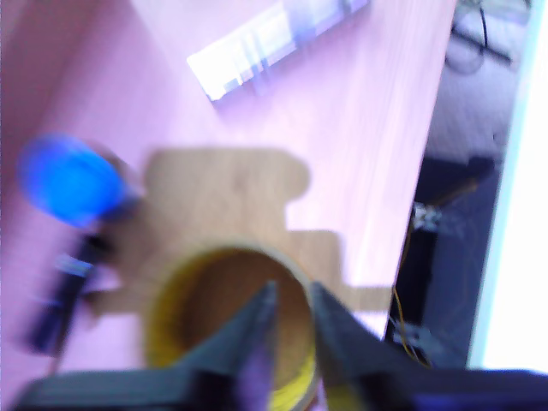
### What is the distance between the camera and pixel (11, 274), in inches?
9.3 in.

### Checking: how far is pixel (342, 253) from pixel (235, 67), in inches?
It comes to 5.0 in.

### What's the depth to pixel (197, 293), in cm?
22.5 cm or so.

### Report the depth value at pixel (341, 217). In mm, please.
I'd say 223 mm.

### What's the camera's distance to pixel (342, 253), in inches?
The depth is 8.7 in.

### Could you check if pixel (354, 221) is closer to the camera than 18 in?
Yep.

